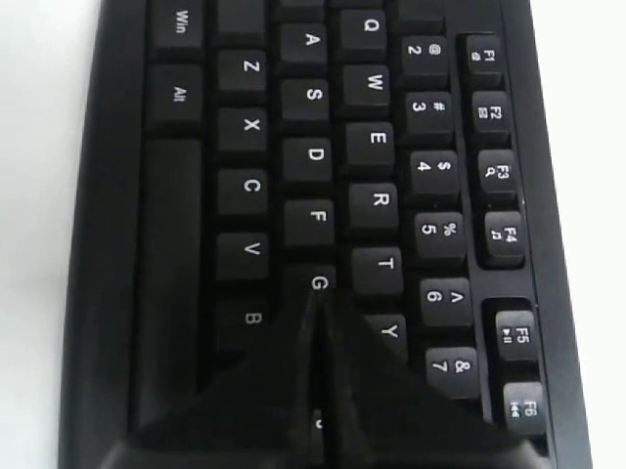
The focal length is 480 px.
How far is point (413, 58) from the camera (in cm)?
15.1
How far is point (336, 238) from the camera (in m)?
0.14
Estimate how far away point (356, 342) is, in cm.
8.8
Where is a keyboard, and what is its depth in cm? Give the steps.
Pixel: (279, 146)
Opposite edges: (74, 234), (559, 234)
Size in the image = 559 - 74 = 485 px
Actual size: about 14.4 cm
Distance = focal length * actual size / size in the image = 480 * 14.4 / 485 = 14.3 cm
